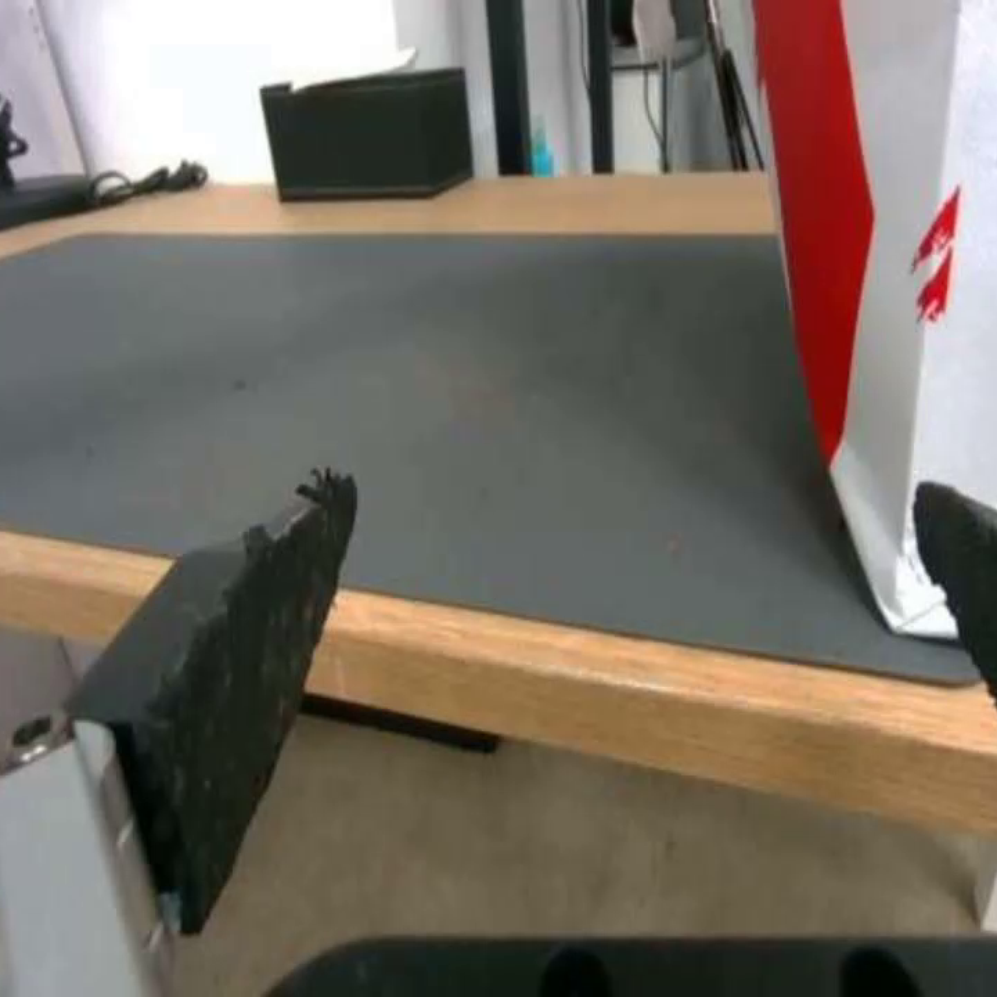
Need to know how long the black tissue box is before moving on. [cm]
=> 22.9 centimeters
